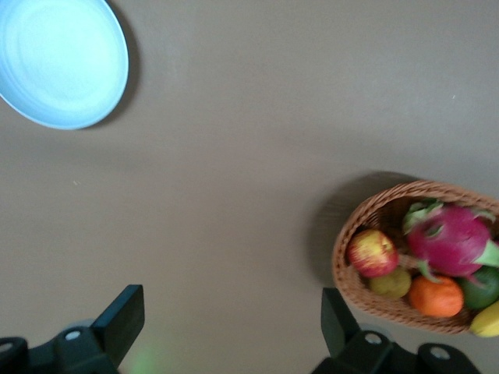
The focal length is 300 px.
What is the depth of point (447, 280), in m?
0.473
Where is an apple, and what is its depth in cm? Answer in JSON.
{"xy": [371, 252], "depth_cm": 44.0}
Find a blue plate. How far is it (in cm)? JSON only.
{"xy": [65, 54], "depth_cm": 41.5}
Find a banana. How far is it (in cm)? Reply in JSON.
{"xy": [484, 326], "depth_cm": 47.0}
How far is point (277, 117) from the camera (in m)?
0.457
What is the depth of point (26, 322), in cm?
56.8
